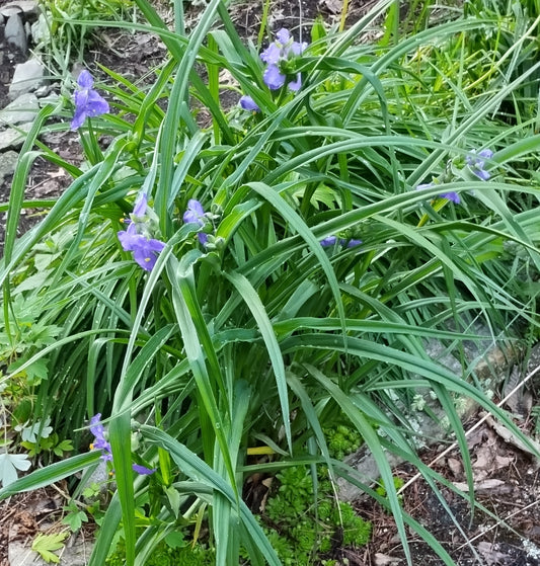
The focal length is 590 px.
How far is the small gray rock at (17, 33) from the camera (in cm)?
304.7
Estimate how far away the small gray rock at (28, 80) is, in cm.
281.6
